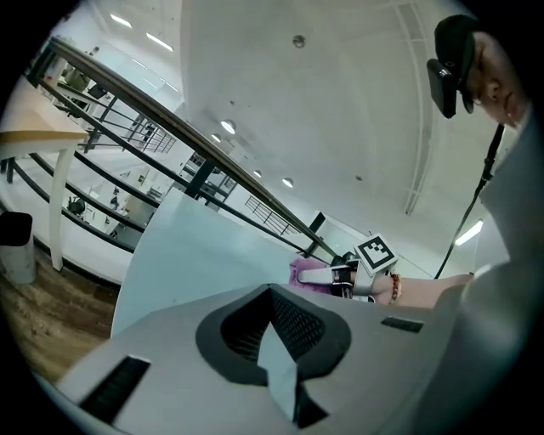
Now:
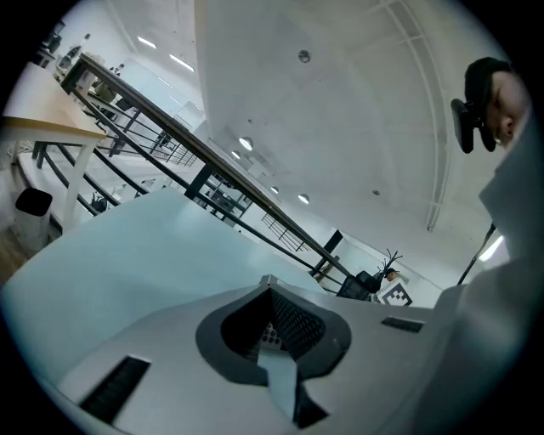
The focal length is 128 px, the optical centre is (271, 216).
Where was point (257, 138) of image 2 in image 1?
[239, 120]
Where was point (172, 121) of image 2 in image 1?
[166, 111]
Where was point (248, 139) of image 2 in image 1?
[231, 122]
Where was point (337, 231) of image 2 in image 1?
[320, 213]
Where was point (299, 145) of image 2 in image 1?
[284, 129]
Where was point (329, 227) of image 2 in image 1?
[312, 209]
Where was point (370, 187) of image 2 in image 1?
[352, 173]
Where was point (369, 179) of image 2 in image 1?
[352, 165]
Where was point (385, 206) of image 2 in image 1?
[366, 191]
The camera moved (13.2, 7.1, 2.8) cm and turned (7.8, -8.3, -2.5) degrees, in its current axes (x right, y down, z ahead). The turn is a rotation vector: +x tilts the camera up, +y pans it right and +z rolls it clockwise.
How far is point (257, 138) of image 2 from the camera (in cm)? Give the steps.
In image 1: (239, 120)
Lens distortion: too large to triangulate
Estimated depth: about 400.7 cm
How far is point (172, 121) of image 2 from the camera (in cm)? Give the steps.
In image 1: (166, 111)
Lens distortion: too large to triangulate
Estimated depth: about 46.7 cm
